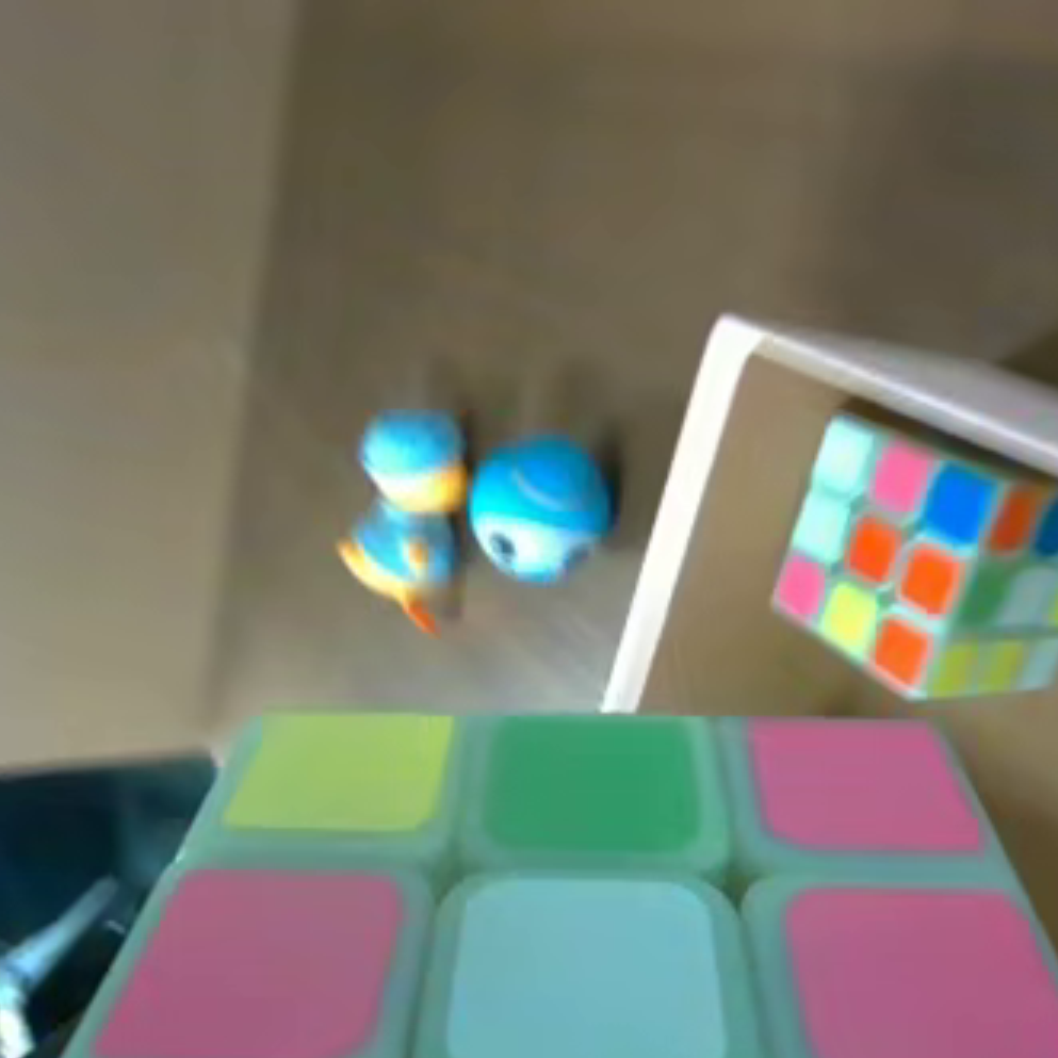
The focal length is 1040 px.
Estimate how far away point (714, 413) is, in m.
0.258
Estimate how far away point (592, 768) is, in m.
0.083
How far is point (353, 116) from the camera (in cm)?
73.6
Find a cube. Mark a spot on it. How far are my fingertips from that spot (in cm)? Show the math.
Where the fingertips would meet: pixel (557, 952), depth ≈ 9.5 cm
Cube: pixel (586, 1040), depth ≈ 6.3 cm
Ahead = object depth - fingertip depth = 6.3 - 9.5 = -3.2 cm
Right of the fingertips ≈ 0.2 cm
Down from the fingertips ≈ -0.6 cm
Distance = √(ahead² + right² + down²) = √((-3.2)² + 0.2² + (-0.6)²) = 3.3 cm
